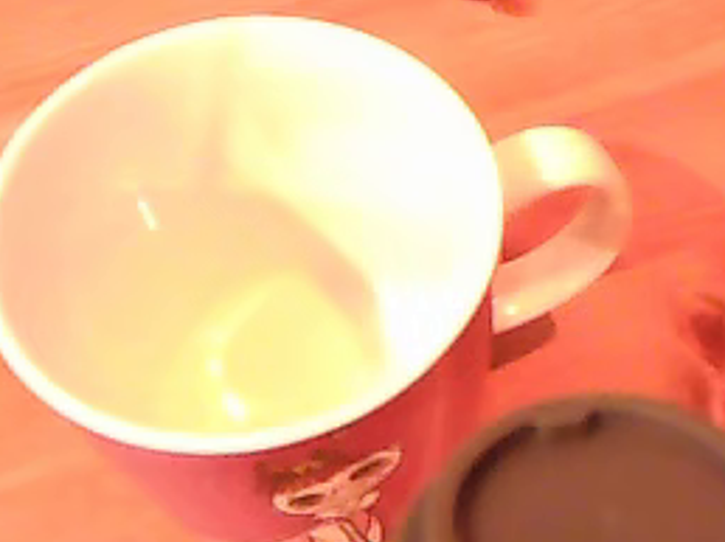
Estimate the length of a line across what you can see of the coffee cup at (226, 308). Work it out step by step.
Actual size ≈ 8.3 cm
Edges: (114, 458), (416, 59)
Size in the image = √((416 - 114)² + (458 - 59)²) = 500 px
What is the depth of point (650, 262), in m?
0.29
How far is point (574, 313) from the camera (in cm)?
28.7
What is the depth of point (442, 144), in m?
0.22
